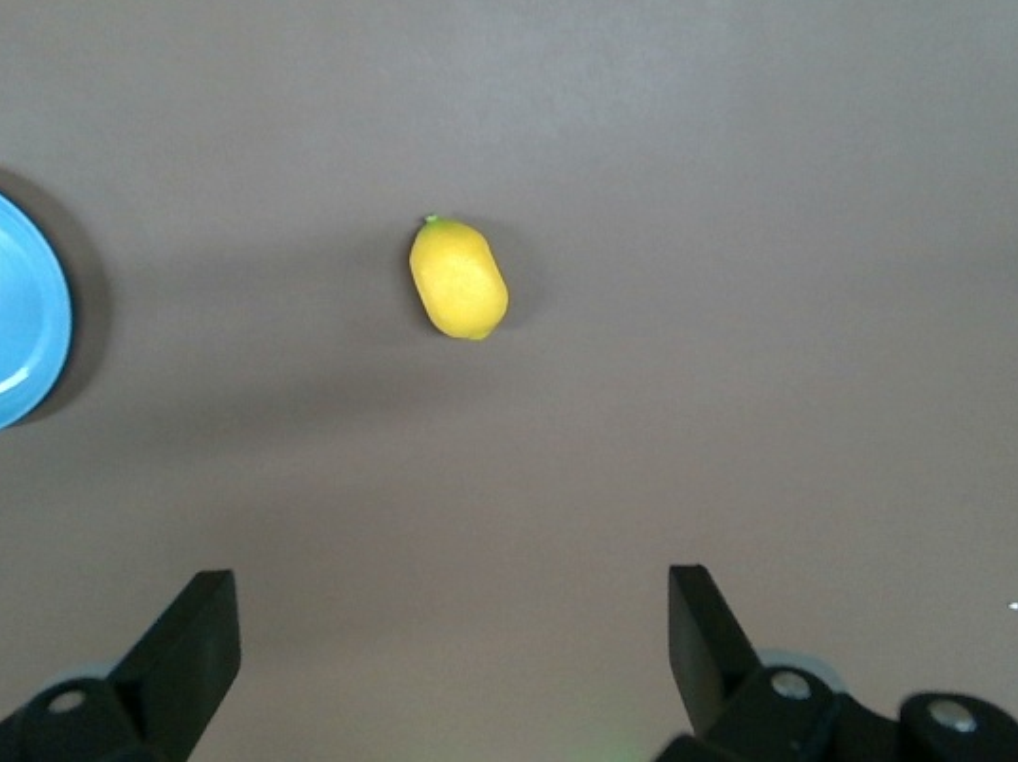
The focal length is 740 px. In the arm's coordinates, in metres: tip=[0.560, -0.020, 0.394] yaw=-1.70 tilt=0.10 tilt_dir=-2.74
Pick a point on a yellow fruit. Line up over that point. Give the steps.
Yellow fruit: pixel (457, 279)
Going straight down, the gripper lands at: (456, 300)
Error right in the image ≈ 0.000 m
Error up in the image ≈ 0.014 m
Image right, in the arm's axes = (cos(yaw), sin(yaw)) = (cos(-1.70), sin(-1.70)) = (-0.129, -0.992)
Image up, in the arm's axes = (-sin(yaw), cos(yaw)) = (0.992, -0.129)
Move = error right · image right + error up · image up = 0.000 · (-0.129, -0.992) + 0.014 · (0.992, -0.129) = (0.014, -0.002) m
New position = tip + move = (0.560, -0.020) + (0.014, -0.002) = (0.574, -0.022) m
Length of the move = √(0.014² + (-0.002)²) = 0.014 m
Lined up before moving (within 0.02 m)? 0.014 < 0.02, so yes
